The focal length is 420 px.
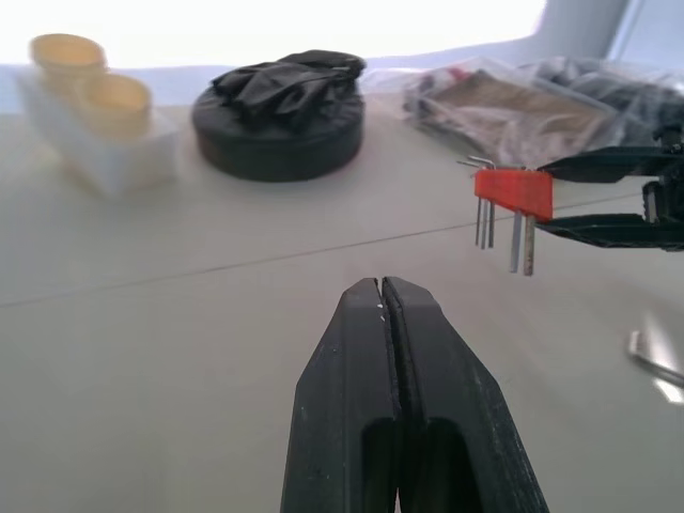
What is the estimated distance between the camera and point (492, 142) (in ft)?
1.545

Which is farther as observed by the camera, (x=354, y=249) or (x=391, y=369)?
(x=354, y=249)

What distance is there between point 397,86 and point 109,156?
1.329 feet

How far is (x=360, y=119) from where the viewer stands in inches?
18.26

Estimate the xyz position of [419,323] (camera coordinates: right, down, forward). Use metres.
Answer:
(0.014, 0.011, 0.073)

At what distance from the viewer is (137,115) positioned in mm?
368

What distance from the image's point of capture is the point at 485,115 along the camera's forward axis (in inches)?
19.53

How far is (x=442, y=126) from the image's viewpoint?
1.705 feet

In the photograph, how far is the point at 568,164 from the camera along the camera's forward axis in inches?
10.04

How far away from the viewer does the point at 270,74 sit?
46.0 cm

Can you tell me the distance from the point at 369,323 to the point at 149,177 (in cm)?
38.9

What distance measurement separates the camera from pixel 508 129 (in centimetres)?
47.0

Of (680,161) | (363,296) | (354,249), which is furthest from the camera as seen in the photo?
(354,249)

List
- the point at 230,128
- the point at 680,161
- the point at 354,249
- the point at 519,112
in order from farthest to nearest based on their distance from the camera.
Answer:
the point at 519,112
the point at 230,128
the point at 354,249
the point at 680,161

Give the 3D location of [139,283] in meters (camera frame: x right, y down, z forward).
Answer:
(-0.144, 0.019, 0.300)

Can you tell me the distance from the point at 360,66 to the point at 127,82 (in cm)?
26.3

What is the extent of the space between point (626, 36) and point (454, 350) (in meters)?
1.223

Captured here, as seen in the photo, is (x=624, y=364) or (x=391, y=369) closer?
(x=391, y=369)

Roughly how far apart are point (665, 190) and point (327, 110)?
310mm

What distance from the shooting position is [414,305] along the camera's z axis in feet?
0.254

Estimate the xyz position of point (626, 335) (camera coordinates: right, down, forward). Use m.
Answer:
(0.199, 0.054, 0.290)
